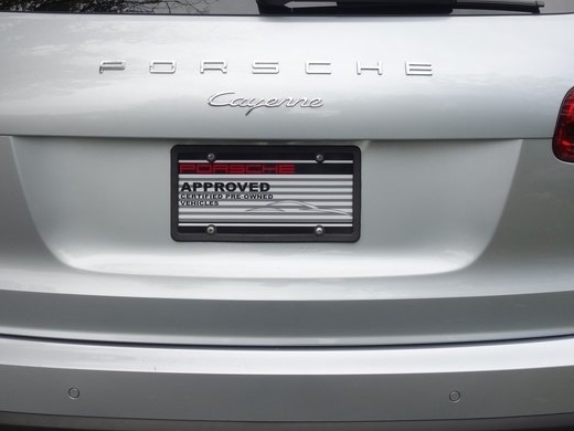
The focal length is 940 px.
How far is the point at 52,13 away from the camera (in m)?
2.04

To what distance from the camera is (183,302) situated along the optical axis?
77.1 inches

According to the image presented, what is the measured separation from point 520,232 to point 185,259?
27.5 inches

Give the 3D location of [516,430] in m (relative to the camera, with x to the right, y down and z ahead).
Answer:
(0.48, 0.45, 2.01)

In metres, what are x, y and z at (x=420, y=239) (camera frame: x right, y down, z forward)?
(0.28, 0.05, 1.98)

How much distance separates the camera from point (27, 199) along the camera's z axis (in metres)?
1.96

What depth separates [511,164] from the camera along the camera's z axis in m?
1.94

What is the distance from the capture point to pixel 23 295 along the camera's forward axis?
1.99 metres

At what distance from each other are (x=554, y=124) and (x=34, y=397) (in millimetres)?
1219

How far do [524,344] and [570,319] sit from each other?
11 centimetres

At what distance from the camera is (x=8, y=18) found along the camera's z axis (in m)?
2.05

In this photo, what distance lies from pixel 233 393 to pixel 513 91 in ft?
2.79

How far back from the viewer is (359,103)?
1.90m

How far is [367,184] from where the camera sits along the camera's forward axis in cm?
195

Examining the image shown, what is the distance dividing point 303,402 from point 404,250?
1.24 feet

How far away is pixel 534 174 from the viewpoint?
1.95m

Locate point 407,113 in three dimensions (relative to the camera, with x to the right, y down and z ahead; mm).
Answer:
(246, -208, 1904)

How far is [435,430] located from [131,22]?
3.52 ft
